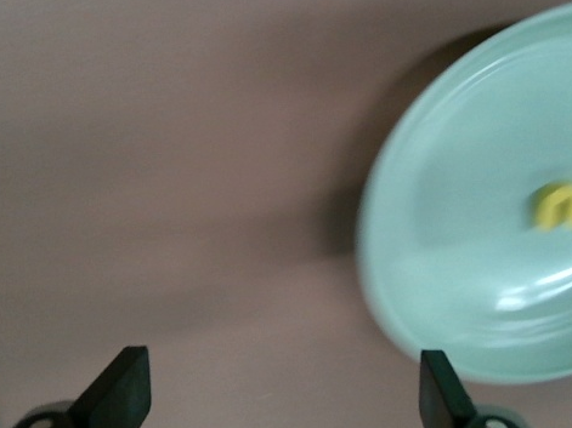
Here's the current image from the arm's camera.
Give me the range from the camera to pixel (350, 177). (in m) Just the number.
0.223

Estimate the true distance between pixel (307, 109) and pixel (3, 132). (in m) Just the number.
0.133

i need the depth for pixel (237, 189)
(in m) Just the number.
0.225

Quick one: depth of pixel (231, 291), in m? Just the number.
0.251

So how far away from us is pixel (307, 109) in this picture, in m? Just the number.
0.209

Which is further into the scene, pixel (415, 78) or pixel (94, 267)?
pixel (94, 267)

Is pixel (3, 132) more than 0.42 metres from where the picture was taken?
No

